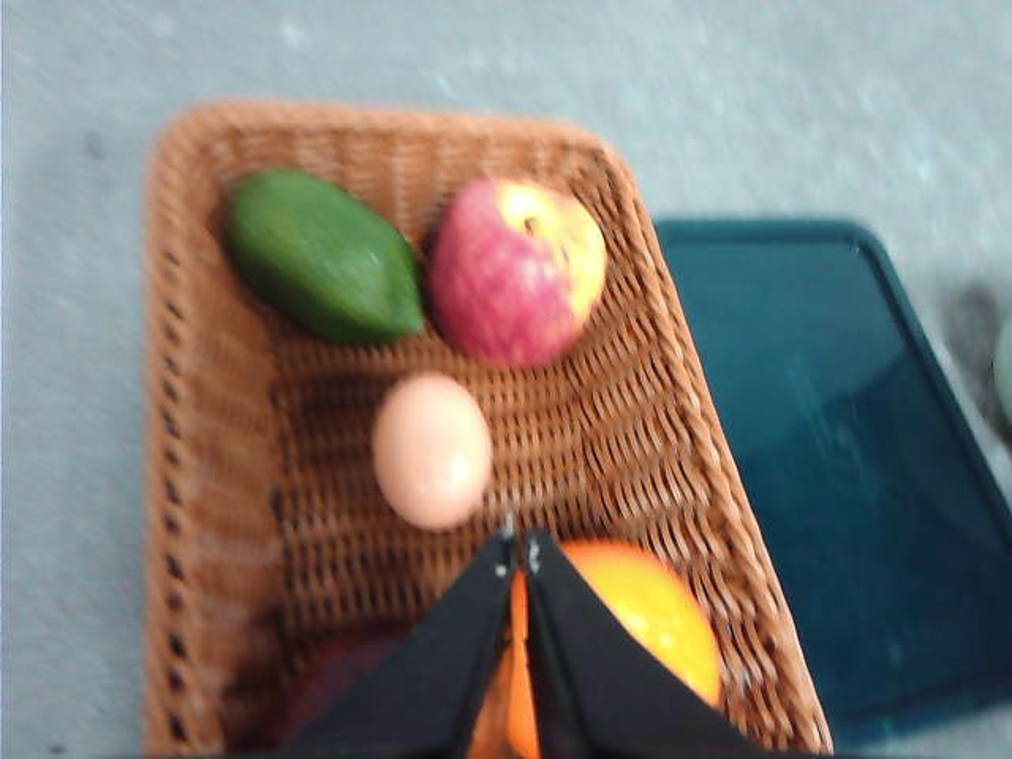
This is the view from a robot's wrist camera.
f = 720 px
> Across the image, toward the basket at [279, 552], which way does the orange at [644, 593] need to go? Left or right?
a: left b: right
a
> Is the red apple at [517, 256] less than 3 centimetres wide from edge to edge?
a: No b: Yes
a
> To bring the green fruit at [313, 252] to the orange at [644, 593], should the robot move it toward the left or the right side of the image?
a: left b: right
b
> If the gripper fingers can only open to 4 centimetres, is the green fruit at [313, 252] narrow enough to fit between them?
a: No b: Yes
a
